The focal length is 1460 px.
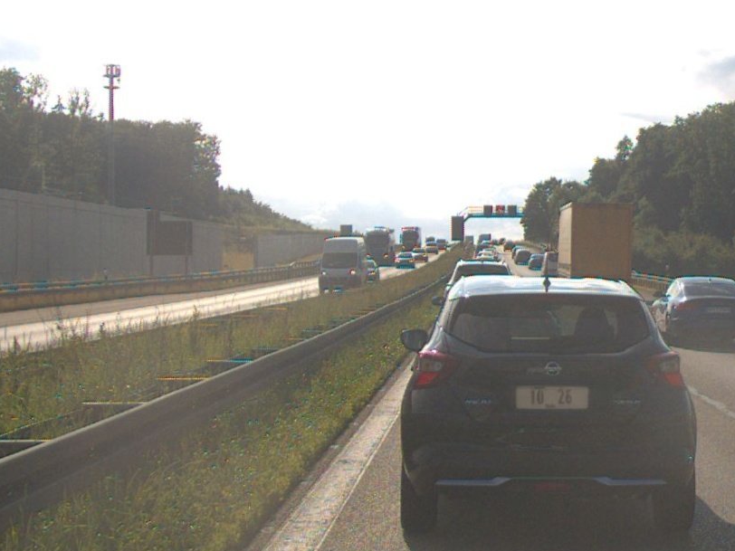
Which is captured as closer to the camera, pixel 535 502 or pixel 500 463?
pixel 500 463

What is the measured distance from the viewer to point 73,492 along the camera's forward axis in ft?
22.9

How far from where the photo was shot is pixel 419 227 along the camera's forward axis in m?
8.22

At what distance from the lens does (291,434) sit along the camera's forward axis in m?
12.1

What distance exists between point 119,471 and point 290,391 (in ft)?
21.3

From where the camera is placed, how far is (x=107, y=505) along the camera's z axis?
25.5 feet

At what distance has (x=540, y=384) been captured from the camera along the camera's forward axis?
8028 millimetres

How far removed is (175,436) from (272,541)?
4.06 feet

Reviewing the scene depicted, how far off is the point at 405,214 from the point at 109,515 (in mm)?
2274

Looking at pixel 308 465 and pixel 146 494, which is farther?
pixel 308 465

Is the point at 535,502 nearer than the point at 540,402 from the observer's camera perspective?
No

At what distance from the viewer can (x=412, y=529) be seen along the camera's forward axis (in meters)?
8.57

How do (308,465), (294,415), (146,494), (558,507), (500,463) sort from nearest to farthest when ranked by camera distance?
1. (500,463)
2. (146,494)
3. (558,507)
4. (308,465)
5. (294,415)

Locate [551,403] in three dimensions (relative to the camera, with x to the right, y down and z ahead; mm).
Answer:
(1020, 676, 8087)

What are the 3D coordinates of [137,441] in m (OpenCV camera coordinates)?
(-1.28, 0.89, 8.48)

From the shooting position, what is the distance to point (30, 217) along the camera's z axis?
8262 centimetres

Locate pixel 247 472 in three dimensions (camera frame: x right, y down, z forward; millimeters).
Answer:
(-749, 1196, 9472)

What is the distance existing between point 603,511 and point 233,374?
4782 mm

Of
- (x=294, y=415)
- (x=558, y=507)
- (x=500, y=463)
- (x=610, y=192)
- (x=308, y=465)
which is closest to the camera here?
(x=500, y=463)

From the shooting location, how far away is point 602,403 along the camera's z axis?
8089 millimetres

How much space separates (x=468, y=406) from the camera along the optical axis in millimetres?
8189

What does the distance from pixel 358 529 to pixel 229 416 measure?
312cm

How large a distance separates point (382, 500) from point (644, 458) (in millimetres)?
2432
